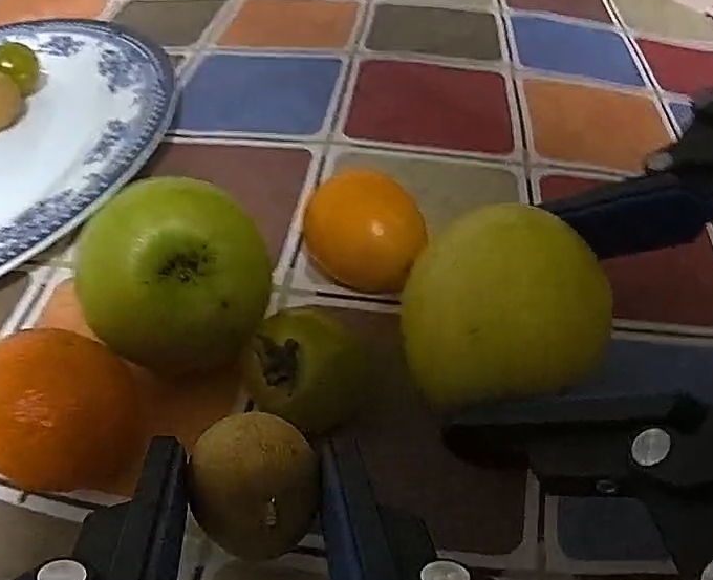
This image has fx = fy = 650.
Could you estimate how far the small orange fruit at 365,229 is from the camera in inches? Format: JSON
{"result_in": 6.9}
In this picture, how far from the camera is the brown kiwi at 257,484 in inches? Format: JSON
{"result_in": 4.4}
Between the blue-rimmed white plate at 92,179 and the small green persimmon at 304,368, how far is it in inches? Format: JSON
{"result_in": 4.5}
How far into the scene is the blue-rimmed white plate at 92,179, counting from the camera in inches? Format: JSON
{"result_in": 8.1}
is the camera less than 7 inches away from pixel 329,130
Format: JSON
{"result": false}
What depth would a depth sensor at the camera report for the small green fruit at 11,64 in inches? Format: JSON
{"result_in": 10.0}
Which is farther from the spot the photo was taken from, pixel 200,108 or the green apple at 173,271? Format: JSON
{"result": "pixel 200,108"}
